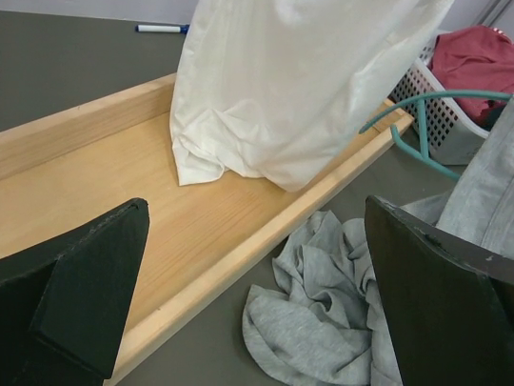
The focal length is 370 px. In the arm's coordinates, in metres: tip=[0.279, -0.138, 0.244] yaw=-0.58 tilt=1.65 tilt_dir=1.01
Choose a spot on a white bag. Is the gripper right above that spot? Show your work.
White bag: pixel (311, 21)
Going straight down, the gripper lands at: (181, 366)
Error right in the picture ≈ 0.053 m
Error up in the picture ≈ 0.215 m
Picture right, in the arm's axes = (cos(yaw), sin(yaw)) = (cos(-0.58), sin(-0.58)) = (0.836, -0.548)
Picture up, in the arm's axes = (-sin(yaw), cos(yaw)) = (0.548, 0.836)
Move = error right * picture right + error up * picture up = 0.053 * (0.836, -0.548) + 0.215 * (0.548, 0.836) = (0.162, 0.151) m
Target = tip + move = (0.279, -0.138) + (0.162, 0.151) = (0.441, 0.013) m
Distance to move = sqrt(0.162^2 + 0.151^2) = 0.221 m
Lined up (within 0.02 m)? 0.221 >= 0.02, so no
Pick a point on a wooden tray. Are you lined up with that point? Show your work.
Wooden tray: pixel (22, 185)
Going straight down, the gripper lands at: (181, 366)
Error right in the picture ≈ -0.178 m
Error up in the picture ≈ 0.142 m
Picture right, in the arm's axes = (cos(yaw), sin(yaw)) = (cos(-0.58), sin(-0.58)) = (0.836, -0.548)
Picture up, in the arm's axes = (-sin(yaw), cos(yaw)) = (0.548, 0.836)
Move = error right * picture right + error up * picture up = -0.178 * (0.836, -0.548) + 0.142 * (0.548, 0.836) = (-0.071, 0.216) m
Target = tip + move = (0.279, -0.138) + (-0.071, 0.216) = (0.208, 0.078) m
Distance to move = sqrt((-0.071)^2 + 0.216^2) = 0.227 m
Lined up (within 0.02 m)? 0.227 >= 0.02, so no
